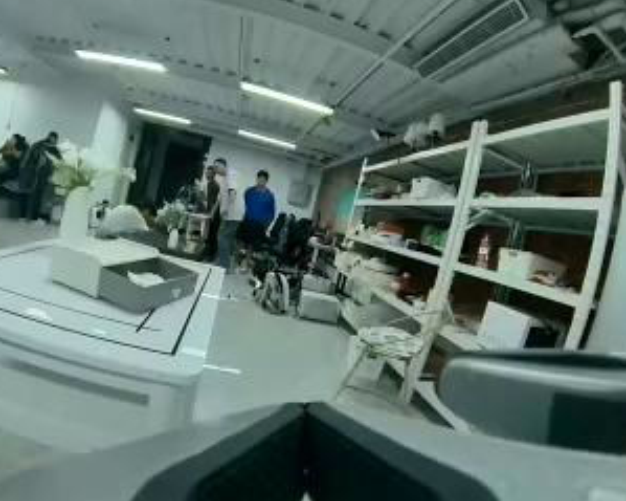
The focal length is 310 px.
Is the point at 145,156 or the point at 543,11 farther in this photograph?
the point at 145,156

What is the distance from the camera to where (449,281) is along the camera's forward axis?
1.92m

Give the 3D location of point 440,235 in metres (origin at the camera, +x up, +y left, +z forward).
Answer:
(0.111, -1.003, 2.402)

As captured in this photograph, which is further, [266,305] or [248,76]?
[248,76]

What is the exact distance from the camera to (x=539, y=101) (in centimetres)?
208.1

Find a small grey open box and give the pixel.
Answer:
[128, 277]

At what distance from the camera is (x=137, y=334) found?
46.6 cm

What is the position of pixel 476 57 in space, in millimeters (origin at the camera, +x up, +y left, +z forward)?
(1474, -1282, 2074)

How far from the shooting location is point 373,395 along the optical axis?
2.00 m

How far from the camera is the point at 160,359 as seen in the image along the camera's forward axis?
421 mm

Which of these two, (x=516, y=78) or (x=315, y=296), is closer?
(x=516, y=78)

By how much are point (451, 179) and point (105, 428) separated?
319.1cm

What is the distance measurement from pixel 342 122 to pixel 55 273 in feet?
15.12

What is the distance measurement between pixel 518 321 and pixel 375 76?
293.4cm

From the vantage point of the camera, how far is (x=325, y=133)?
5052 mm

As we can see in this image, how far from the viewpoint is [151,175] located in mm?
5086

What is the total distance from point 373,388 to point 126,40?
15.911 feet

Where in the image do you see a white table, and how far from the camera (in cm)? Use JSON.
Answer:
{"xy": [13, 309], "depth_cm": 37.6}

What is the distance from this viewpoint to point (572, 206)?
121.6 centimetres
